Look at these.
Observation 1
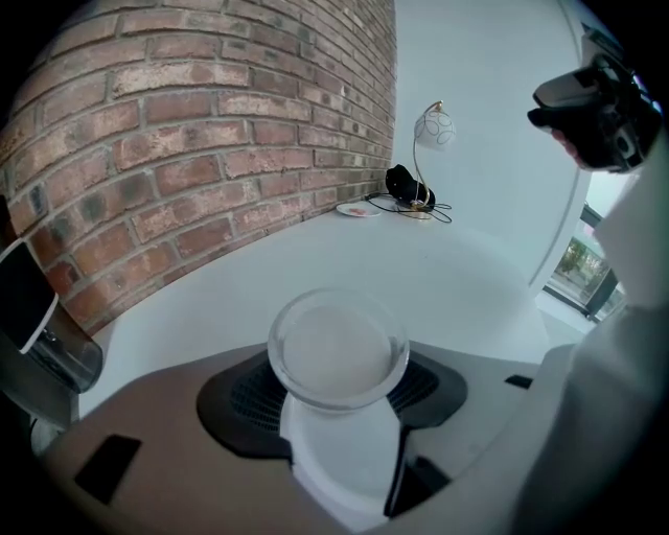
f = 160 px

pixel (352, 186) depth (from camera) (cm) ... 58.8
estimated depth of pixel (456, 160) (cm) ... 60.8
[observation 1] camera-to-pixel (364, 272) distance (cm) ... 25.7
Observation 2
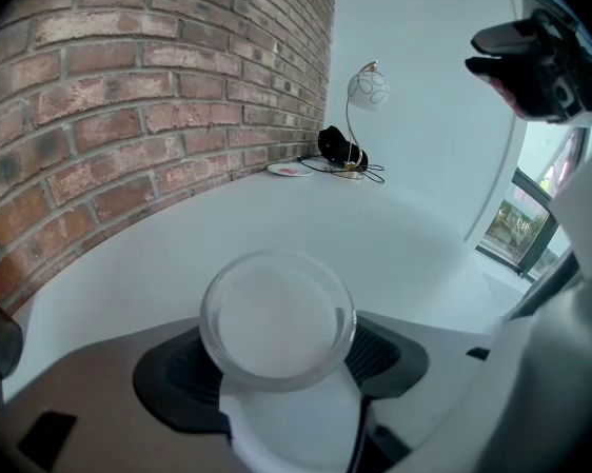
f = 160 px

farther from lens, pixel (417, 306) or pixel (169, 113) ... pixel (169, 113)
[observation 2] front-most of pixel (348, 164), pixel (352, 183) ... pixel (352, 183)
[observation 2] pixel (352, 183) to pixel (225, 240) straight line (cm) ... 43.5
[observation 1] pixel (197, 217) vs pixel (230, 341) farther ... pixel (197, 217)
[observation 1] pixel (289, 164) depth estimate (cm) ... 33.0
